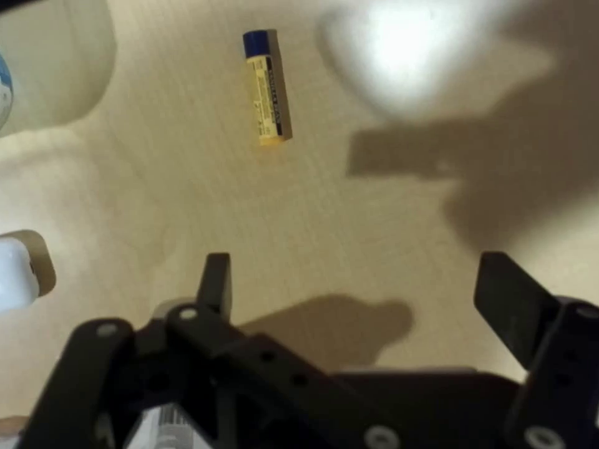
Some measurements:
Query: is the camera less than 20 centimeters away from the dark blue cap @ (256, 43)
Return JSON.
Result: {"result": false}
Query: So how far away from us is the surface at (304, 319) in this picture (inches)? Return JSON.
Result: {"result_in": 12.6}
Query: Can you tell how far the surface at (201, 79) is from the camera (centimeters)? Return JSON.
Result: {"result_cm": 28.2}
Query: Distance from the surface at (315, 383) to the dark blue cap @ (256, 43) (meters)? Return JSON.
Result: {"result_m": 0.233}
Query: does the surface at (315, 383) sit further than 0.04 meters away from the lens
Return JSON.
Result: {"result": true}
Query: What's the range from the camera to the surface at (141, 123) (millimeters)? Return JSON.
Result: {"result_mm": 278}
